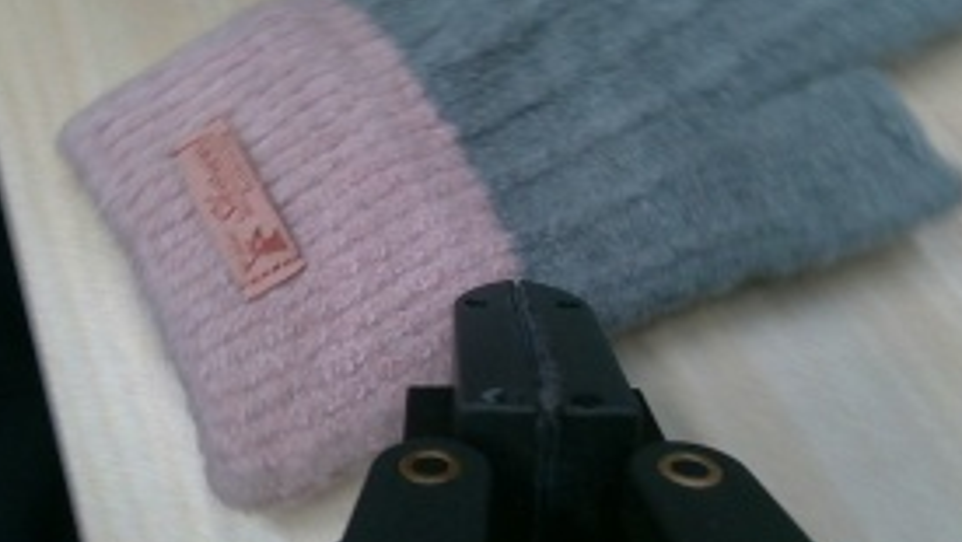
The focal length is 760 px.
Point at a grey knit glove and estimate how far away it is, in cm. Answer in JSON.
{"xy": [540, 103], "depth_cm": 12.7}
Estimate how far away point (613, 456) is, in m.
0.07
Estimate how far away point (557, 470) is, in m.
0.07
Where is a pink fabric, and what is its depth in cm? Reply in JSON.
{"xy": [299, 361], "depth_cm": 11.8}
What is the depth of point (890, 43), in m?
0.12
